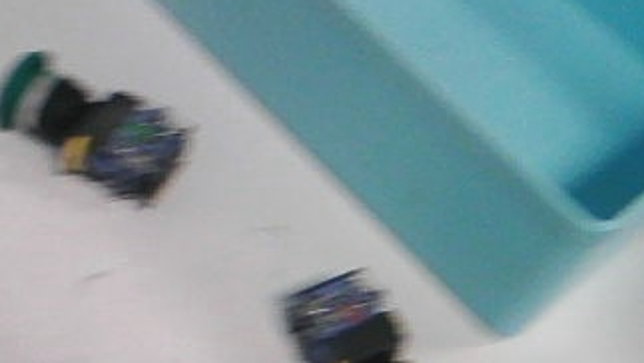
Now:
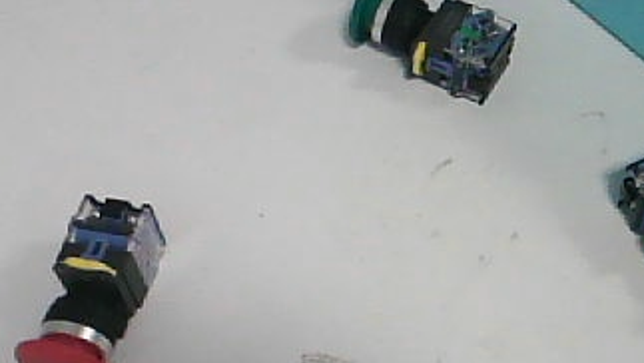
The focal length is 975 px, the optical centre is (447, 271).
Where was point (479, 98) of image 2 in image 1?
[146, 201]
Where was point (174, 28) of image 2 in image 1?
out of view
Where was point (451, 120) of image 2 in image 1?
[109, 225]
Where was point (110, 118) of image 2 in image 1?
out of view
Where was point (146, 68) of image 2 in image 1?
out of view
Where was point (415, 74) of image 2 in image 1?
[72, 170]
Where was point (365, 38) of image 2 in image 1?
[11, 125]
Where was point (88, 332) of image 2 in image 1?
out of view
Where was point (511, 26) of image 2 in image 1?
[187, 126]
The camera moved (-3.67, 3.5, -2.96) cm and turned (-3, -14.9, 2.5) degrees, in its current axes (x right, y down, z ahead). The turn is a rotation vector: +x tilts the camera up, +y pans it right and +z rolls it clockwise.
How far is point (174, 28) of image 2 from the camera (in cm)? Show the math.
Same point in image 1: out of view, so can't triangulate
Estimated depth ≈ 49.8 cm
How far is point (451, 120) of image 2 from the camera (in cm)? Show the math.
Same point in image 1: (109, 225)
Lens distortion: small
With the camera's turn undone = (109, 225) rotated by (3, 14.9, -2.5) degrees = (372, 186)
Disparity in x = 372 - 451 = -79 px
Pixels from centre = 372 - 447 = -75 px
Depth = (focal length × move right - pixels from centre × move ahead) / disparity = (975 × (-3.67) - (-75) × (-2.96)) / (-79) = (-3578.25 - 222) / (-79) = -3800.25 / (-79) = 48.1 cm
